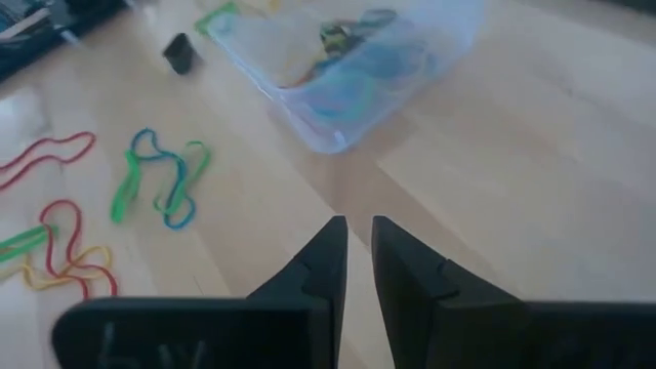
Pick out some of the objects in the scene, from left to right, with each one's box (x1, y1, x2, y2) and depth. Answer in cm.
green rubber band: [0, 224, 58, 262], 31.3 cm
yellow rubber band: [0, 246, 113, 291], 28.5 cm
red rubber band: [39, 199, 118, 300], 26.1 cm
green rubber band: [110, 150, 141, 223], 31.3 cm
blue rubber band: [130, 128, 196, 231], 30.8 cm
green rubber band: [153, 140, 211, 215], 29.4 cm
small black plastic object: [163, 33, 194, 75], 39.0 cm
clear plastic container: [208, 0, 483, 153], 20.8 cm

